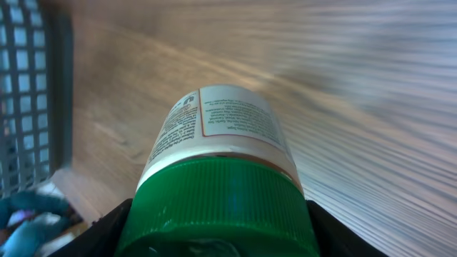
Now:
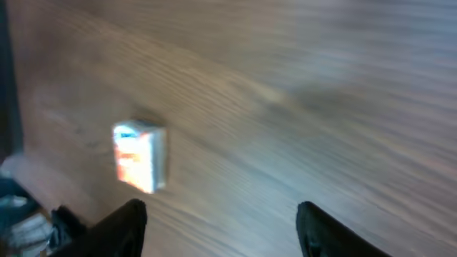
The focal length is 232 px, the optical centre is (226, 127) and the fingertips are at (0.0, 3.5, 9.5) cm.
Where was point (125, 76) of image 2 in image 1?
[175, 89]
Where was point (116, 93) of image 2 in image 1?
[166, 106]
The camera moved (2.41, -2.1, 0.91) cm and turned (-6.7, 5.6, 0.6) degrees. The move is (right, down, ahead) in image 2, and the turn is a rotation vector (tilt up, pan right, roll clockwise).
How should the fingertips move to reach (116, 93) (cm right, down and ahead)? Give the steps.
In image 1: (166, 106)
Lens distortion: small
Corrected for the turn = (166, 106) rotated by (6.7, -5.6, -0.6) degrees = (139, 78)
Parallax in x = 139 - 116 = 23 px
Pixels from centre = 139 - 226 = -87 px
Depth = (focal length * move right - pixels from centre * move ahead) / parallax = (232 * 2.41 - (-87) * 0.91) / 23 = (559.12 - (-79.17)) / 23 = 638.29 / 23 = 27.8 cm
Right of the camera = (x - centre x) * depth / focal length = (116 - 226) * 27.8 / 232 = -13.2 cm
Down from the camera = (y - centre y) * depth / focal length = (93 - 127) * 27.8 / 232 = -4.1 cm
Offset = (right, down, depth) - fingertips = (-13.2, -4.1, 27.8) - (0.0, 3.5, 9.5) = (-13.2, -7.6, 18.3) cm
Between the fingers? no
